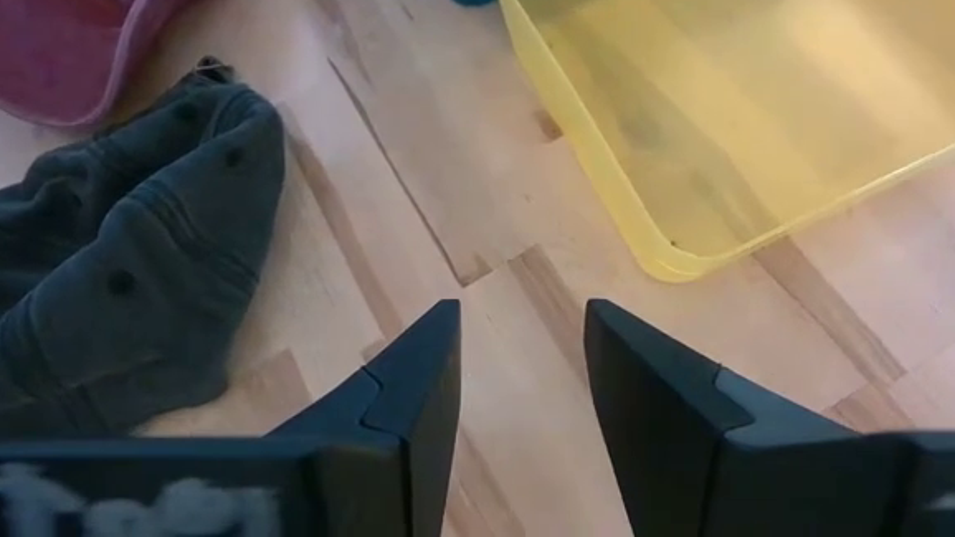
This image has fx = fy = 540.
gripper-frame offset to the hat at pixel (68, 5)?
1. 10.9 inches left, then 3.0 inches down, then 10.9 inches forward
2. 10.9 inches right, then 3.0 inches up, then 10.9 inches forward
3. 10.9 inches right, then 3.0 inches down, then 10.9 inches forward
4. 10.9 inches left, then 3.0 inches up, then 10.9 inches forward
4
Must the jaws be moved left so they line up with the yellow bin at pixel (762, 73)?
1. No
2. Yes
1
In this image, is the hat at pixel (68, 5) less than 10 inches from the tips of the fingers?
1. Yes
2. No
2
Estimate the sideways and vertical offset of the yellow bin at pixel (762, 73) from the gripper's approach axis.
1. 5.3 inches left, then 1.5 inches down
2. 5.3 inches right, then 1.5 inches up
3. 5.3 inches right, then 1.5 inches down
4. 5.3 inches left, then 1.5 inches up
2
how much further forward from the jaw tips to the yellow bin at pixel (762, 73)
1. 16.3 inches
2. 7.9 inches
2
